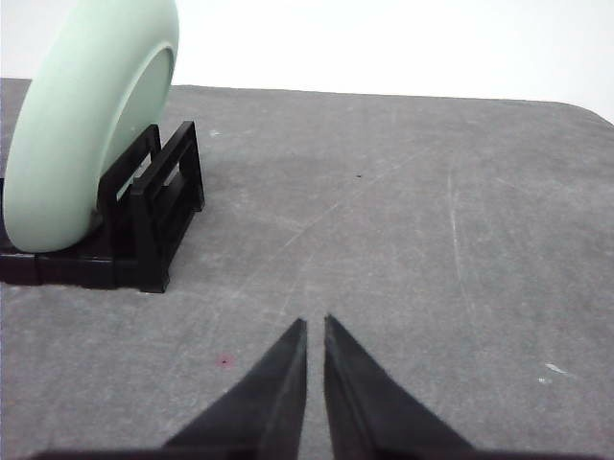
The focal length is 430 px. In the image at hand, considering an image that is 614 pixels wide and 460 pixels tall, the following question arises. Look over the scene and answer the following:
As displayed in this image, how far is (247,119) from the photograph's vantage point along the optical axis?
575 millimetres

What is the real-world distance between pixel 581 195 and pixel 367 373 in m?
0.437

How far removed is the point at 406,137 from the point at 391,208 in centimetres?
17.9

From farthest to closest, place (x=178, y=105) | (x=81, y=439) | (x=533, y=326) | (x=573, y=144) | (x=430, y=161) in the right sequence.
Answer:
(x=178, y=105), (x=573, y=144), (x=430, y=161), (x=533, y=326), (x=81, y=439)

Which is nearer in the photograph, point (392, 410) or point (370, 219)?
point (392, 410)

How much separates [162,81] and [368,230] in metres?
0.196

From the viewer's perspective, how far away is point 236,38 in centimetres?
65.0

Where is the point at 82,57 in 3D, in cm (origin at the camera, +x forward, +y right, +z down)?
(20.5, -10.9, -8.1)

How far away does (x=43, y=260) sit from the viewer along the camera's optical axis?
28.5cm

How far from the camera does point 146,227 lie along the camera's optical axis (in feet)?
0.881

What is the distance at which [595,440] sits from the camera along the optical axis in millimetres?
220

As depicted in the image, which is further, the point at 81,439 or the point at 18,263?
the point at 18,263

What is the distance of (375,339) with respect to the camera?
26.9 centimetres

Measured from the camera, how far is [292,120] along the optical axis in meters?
0.582

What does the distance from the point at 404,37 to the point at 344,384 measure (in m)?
0.647

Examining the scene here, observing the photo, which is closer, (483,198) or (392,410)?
(392,410)

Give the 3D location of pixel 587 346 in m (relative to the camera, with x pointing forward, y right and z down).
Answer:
(0.272, 0.170, 0.074)

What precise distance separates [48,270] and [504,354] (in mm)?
297

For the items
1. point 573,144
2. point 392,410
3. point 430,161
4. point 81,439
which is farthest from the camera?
point 573,144

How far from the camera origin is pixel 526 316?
291mm

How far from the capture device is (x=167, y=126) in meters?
0.543

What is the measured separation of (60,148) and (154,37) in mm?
86

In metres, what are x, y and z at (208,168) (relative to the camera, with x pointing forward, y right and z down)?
(0.454, -0.112, -0.064)
